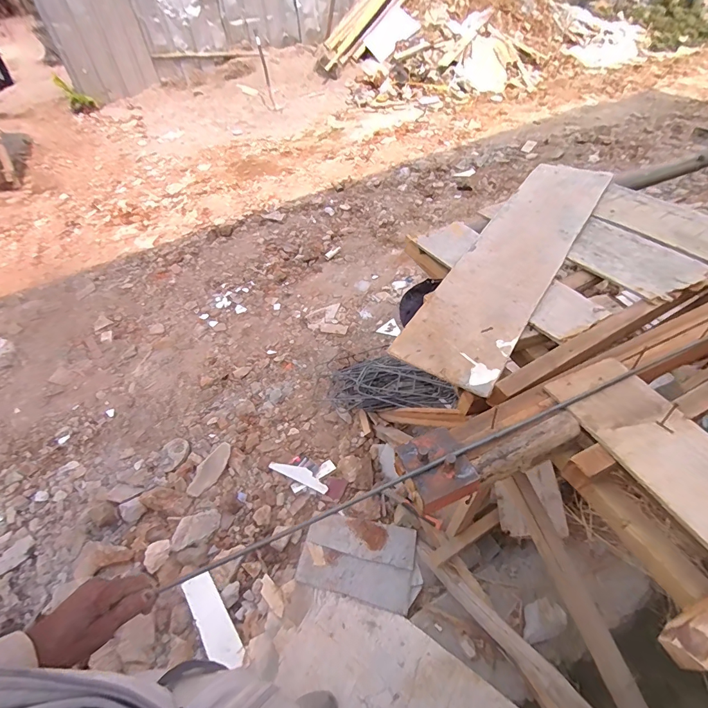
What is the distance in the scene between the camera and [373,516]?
151.1 centimetres

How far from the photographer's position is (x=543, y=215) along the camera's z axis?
103.3 cm

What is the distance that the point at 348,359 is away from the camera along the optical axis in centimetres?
201.7

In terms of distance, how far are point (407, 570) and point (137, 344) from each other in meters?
1.803

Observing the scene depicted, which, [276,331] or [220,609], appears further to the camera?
[276,331]

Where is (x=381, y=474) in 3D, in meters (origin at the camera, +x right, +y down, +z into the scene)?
(0.115, 0.497, 1.631)

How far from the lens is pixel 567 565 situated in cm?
80.1

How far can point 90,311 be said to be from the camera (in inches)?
93.95

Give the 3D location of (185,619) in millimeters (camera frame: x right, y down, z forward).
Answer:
(-558, 877, 1309)

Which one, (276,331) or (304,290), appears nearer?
(276,331)

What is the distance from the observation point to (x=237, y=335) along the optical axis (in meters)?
2.258

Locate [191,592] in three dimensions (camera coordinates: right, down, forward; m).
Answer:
(-0.557, 0.816, 1.351)

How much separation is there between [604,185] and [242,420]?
5.282 ft

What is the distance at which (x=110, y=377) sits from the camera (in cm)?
203.5

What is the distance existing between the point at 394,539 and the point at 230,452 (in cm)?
76.8

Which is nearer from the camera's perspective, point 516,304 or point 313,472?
point 516,304

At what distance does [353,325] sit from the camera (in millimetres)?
2282

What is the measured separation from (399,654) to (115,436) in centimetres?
147.1

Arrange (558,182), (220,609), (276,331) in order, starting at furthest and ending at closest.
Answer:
(276,331), (220,609), (558,182)

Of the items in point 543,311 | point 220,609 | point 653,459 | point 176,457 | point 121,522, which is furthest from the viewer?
point 176,457

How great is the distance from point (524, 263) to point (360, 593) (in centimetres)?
114.8

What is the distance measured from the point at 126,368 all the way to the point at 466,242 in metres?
1.860

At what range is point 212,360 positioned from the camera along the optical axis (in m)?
2.087
